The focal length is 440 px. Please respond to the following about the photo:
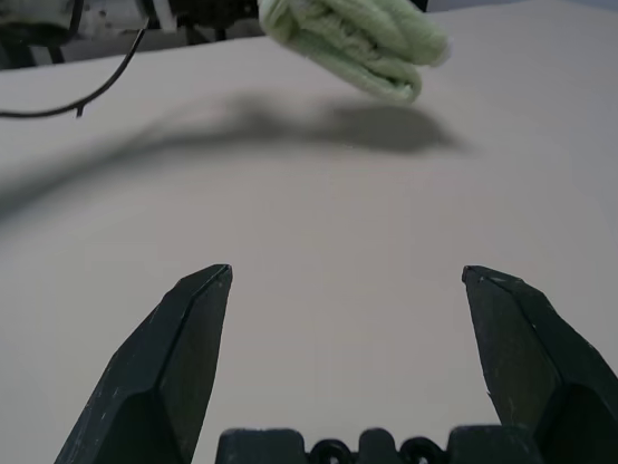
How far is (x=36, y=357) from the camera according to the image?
233mm

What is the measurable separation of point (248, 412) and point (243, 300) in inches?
2.84

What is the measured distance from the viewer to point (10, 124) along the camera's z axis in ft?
1.45

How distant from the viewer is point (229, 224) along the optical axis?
12.80 inches

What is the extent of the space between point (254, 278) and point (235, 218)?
0.218 ft

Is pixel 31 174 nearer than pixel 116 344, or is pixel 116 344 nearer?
pixel 116 344

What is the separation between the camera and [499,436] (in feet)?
0.21

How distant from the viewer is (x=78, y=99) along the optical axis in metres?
0.49

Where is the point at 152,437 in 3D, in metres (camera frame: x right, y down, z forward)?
(-0.029, 0.038, 0.079)

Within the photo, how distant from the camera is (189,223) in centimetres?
32.4

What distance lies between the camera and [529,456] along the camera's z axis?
0.06 metres

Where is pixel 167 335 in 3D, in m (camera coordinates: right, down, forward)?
(-0.028, 0.021, 0.086)

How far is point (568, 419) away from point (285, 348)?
178mm

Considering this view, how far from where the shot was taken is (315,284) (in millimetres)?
282

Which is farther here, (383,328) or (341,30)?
(341,30)

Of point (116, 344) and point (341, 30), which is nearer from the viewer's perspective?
point (116, 344)

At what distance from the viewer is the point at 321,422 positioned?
212 mm

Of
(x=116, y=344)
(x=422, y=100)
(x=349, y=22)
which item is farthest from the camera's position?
(x=422, y=100)

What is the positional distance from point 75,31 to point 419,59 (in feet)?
0.91

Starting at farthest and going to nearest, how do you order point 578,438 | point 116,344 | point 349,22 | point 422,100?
point 422,100 → point 349,22 → point 116,344 → point 578,438

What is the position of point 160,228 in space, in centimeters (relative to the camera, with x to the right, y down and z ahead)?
(-10.9, -0.2, 31.9)

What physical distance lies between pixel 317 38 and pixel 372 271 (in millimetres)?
204
